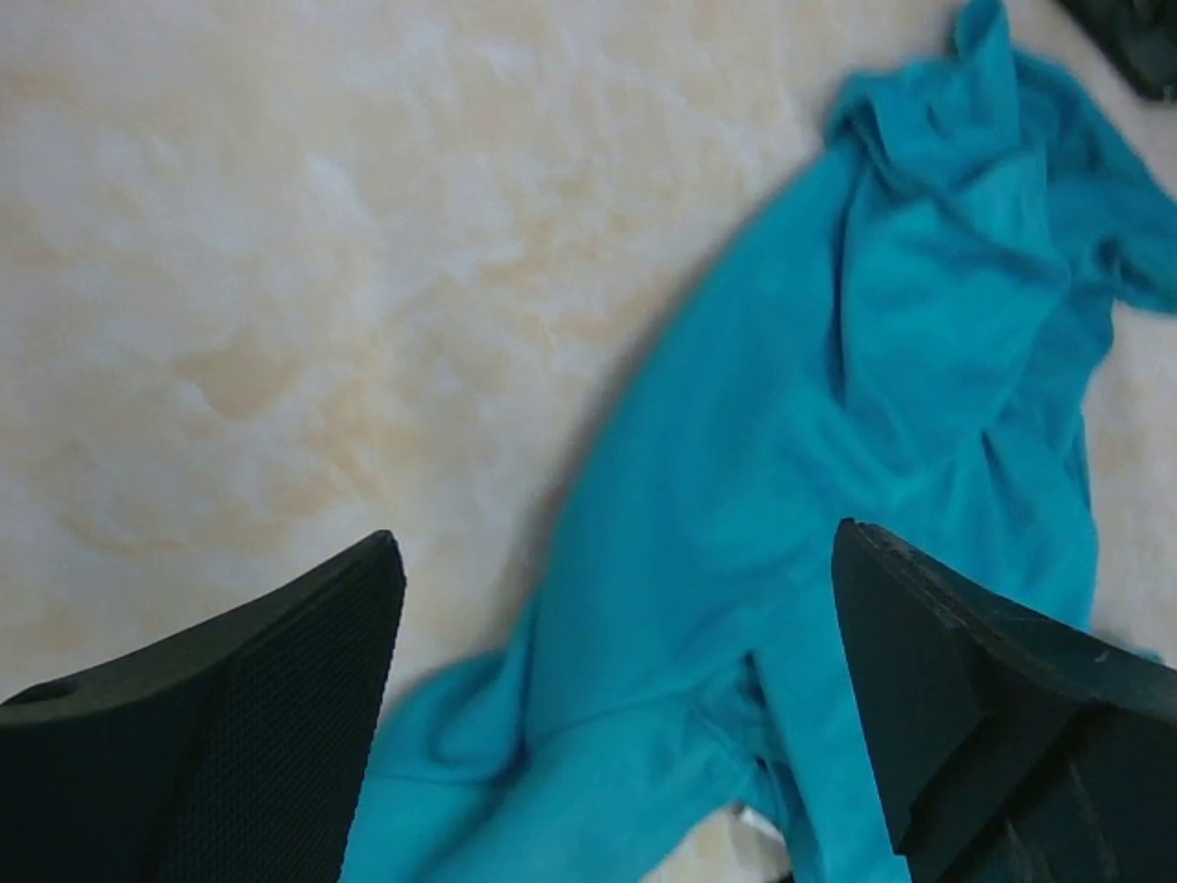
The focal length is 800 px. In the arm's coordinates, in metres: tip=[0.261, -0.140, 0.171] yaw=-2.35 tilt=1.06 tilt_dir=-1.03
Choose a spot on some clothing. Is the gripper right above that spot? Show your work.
Clothing: pixel (859, 385)
Spot straight below the gripper: (451, 548)
Error right in the image ~ 0.178 m
Error up in the image ~ 0.073 m
Image right, in the arm's axes = (cos(yaw), sin(yaw)) = (cos(-2.35), sin(-2.35)) = (-0.703, -0.711)
Image up, in the arm's axes = (-sin(yaw), cos(yaw)) = (0.711, -0.703)
Move = error right * image right + error up * image up = 0.178 * (-0.703, -0.711) + 0.073 * (0.711, -0.703) = (-0.073, -0.178) m
Target = tip + move = (0.261, -0.140) + (-0.073, -0.178) = (0.188, -0.318) m
Distance to move = sqrt((-0.073)**2 + (-0.178)**2) = 0.192 m
Lined up (within 0.02 m)? 0.192 >= 0.02, so no
